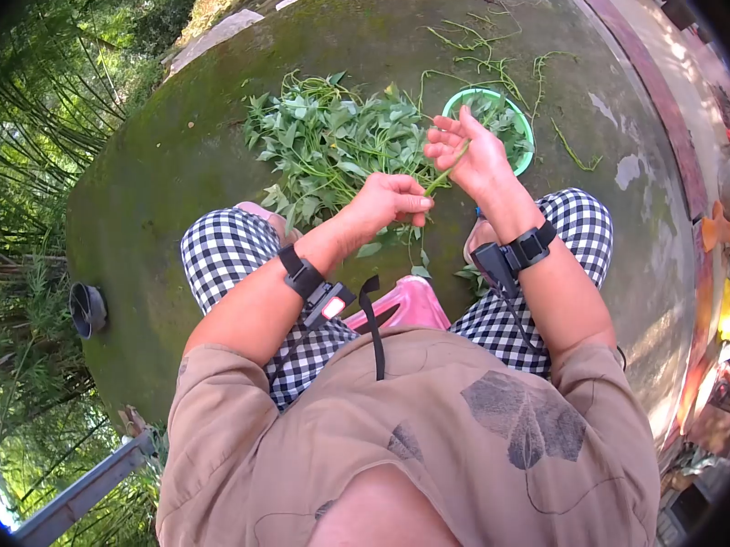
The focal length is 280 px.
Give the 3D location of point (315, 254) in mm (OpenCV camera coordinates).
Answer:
(-57, -21, 319)

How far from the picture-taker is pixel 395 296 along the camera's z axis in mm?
691

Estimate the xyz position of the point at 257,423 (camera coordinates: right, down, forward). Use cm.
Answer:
(-9.2, 13.0, 20.6)

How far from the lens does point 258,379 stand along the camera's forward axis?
28.8 cm

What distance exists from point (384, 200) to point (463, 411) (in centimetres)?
24.7

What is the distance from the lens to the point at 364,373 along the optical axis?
1.009 ft

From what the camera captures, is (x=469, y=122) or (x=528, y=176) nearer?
(x=469, y=122)

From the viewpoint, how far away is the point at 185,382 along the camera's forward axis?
0.224 m

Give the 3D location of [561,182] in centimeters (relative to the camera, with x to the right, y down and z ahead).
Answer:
(66.7, -30.5, 74.3)

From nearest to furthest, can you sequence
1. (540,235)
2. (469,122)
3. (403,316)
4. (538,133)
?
(540,235)
(469,122)
(403,316)
(538,133)

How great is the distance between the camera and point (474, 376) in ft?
0.818

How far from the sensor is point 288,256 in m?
0.319

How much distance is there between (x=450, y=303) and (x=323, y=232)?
25.90 inches

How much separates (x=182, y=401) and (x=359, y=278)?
65.6cm

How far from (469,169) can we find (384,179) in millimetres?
109

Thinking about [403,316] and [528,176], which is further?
[528,176]

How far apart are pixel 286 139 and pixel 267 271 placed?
493mm

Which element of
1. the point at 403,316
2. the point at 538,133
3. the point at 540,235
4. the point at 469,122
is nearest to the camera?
the point at 540,235

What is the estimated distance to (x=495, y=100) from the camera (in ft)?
2.215

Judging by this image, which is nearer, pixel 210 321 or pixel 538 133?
pixel 210 321

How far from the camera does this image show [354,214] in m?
0.332

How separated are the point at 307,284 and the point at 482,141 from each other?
0.271m

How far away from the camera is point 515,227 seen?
286 mm
